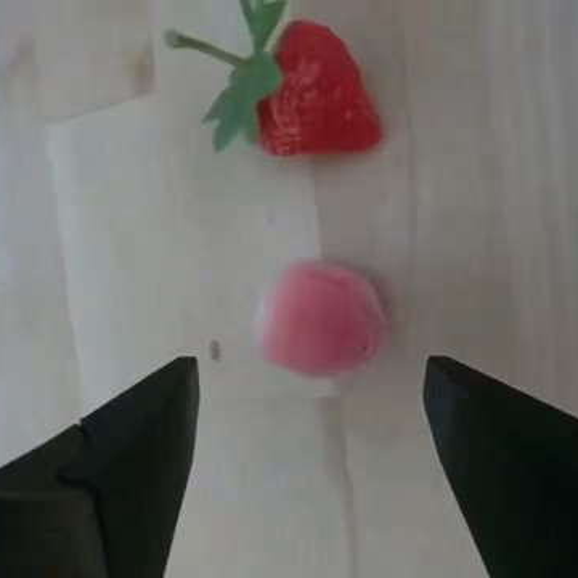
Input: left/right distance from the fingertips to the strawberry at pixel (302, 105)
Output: Left by 0.2 centimeters.
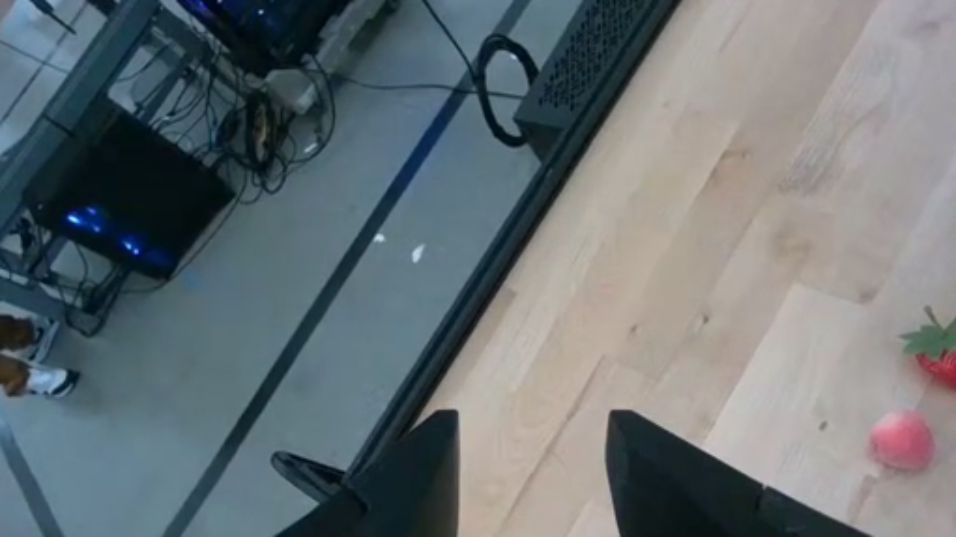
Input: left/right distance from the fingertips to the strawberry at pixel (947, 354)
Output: Right by 24.6 centimeters.
